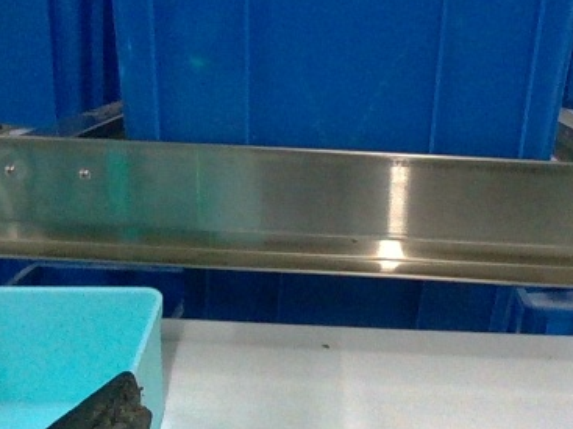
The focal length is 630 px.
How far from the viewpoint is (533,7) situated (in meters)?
0.434

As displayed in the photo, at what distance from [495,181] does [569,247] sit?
0.083 meters

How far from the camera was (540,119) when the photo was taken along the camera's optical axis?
46.5cm

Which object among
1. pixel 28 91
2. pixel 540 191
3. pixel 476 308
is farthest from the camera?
pixel 476 308

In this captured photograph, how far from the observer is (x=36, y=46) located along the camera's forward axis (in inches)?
24.43

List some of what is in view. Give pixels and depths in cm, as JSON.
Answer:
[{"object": "big dark blue bin", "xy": [334, 31], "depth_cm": 45.0}]

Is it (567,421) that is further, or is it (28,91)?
(28,91)

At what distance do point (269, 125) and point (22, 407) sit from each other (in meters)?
0.275

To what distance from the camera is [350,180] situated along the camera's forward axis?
470 millimetres

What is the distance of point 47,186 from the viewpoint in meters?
0.494

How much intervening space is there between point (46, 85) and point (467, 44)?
0.405 metres

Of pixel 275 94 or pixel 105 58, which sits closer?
pixel 275 94

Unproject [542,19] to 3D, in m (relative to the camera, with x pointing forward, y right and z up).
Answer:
(0.434, 0.180, 0.137)

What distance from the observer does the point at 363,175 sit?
18.39 inches

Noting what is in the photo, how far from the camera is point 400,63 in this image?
45.4 centimetres

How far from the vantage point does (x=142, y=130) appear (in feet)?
1.602

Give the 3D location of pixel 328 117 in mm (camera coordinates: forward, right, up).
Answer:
(474, 32, 72)

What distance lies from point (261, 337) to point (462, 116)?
0.256 metres
